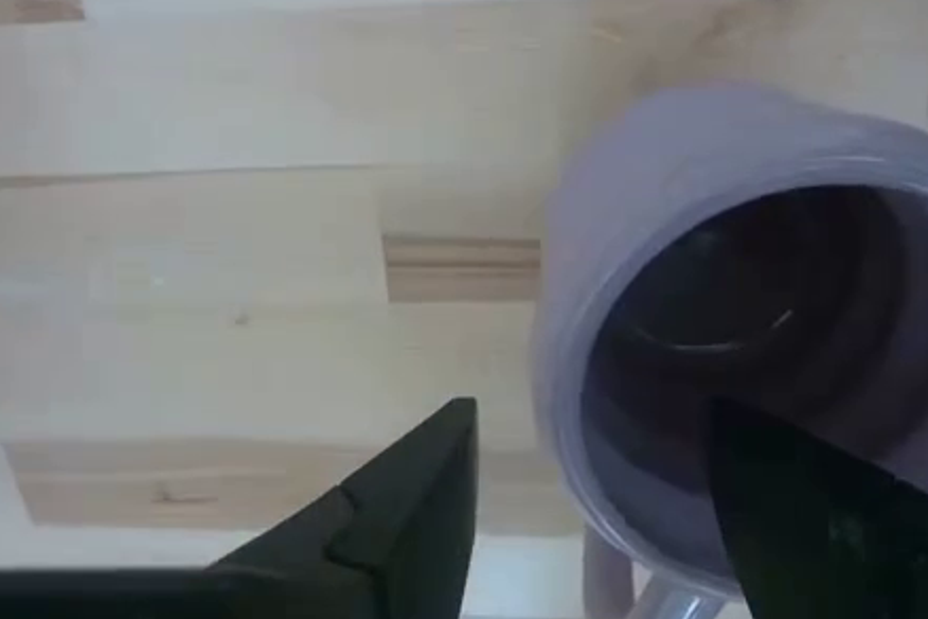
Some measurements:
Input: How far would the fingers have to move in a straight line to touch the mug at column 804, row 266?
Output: 0.110 metres in a straight line.
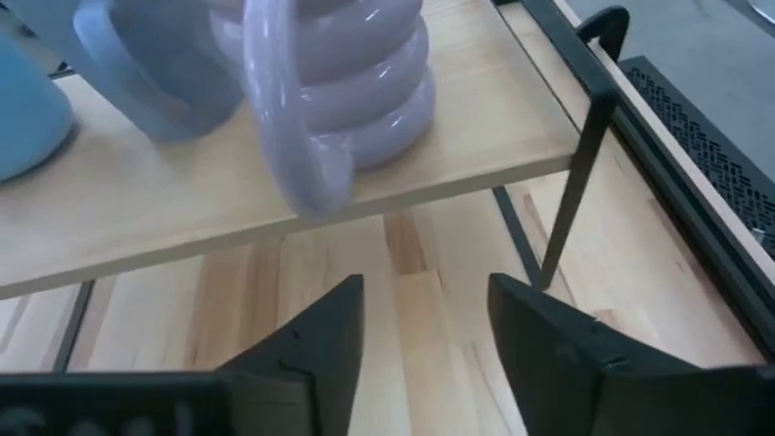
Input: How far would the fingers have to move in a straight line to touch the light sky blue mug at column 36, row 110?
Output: 0.264 metres in a straight line.
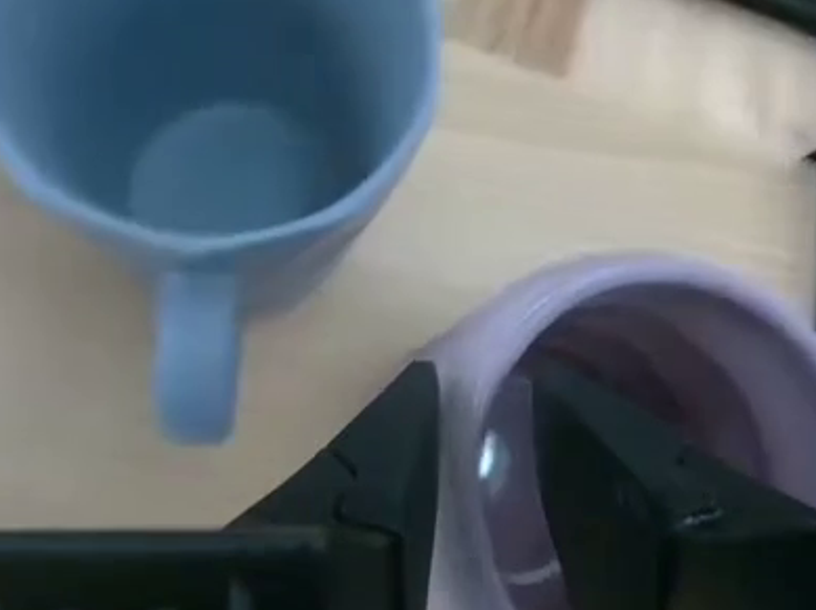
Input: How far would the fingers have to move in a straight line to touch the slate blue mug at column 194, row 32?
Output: 0.127 metres in a straight line.
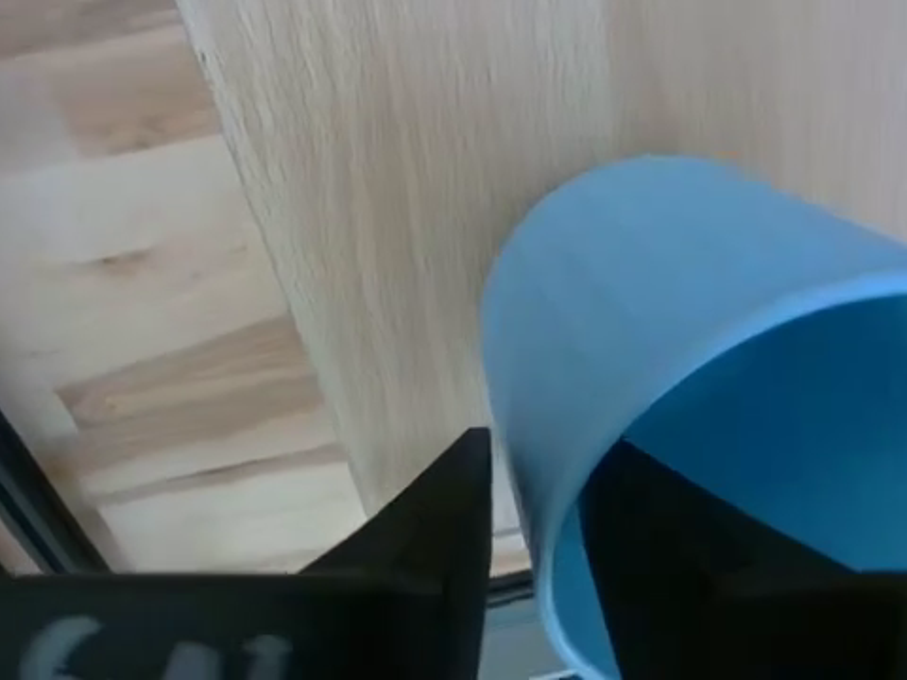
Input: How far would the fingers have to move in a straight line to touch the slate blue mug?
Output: 0.041 metres in a straight line.
